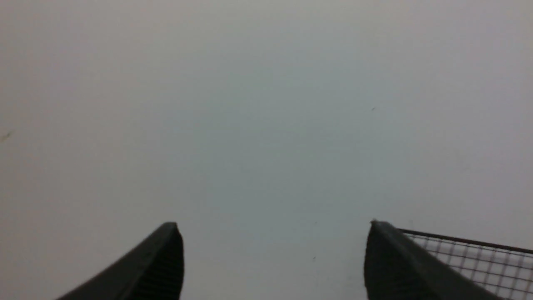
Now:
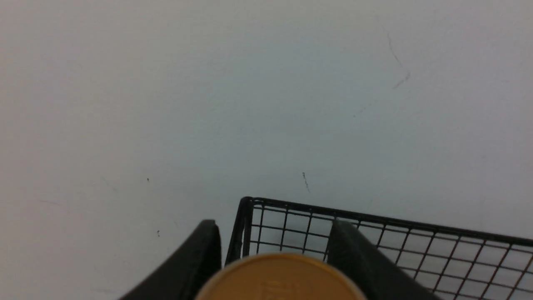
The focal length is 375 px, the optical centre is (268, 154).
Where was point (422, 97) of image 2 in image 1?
[480, 170]
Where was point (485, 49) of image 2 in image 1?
[511, 148]
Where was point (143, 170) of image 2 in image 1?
[317, 208]
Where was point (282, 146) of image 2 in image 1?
[403, 195]
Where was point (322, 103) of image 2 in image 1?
[427, 172]
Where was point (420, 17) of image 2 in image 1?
[479, 132]
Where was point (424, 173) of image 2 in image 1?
[483, 212]
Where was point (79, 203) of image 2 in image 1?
[272, 228]
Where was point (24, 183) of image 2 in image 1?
[241, 215]
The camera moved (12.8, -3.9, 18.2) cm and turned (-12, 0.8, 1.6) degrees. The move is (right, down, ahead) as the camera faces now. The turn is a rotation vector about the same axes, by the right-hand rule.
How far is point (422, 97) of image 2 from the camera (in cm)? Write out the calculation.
In image 1: (480, 170)
Lens distortion: small
Corrected for the turn = (480, 170) rotated by (12, -0.8, -1.6) degrees = (475, 85)
Shift in x = 475 − 422 = 53 px
Pixels from centre = 475 − 268 = 207 px
Depth = (focal length × move right − pixels from centre × move ahead) ÷ shift = (375 × 12.8 − 207 × 18.2) ÷ 53 = (4800 − 3767.4) ÷ 53 = 1032.6 ÷ 53 = 19.5 cm
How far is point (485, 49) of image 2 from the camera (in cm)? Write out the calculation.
In image 1: (511, 148)
Lens distortion: small
Corrected for the turn = (511, 148) rotated by (12, -0.8, -1.6) degrees = (509, 61)
Shift in x = 509 − 485 = 24 px
Pixels from centre = 509 − 268 = 241 px
Depth = (focal length × move right − pixels from centre × move ahead) ÷ shift = (375 × 12.8 − 241 × 18.2) ÷ 24 = (4800 − 4386.2) ÷ 24 = 413.8 ÷ 24 = 17.2 cm
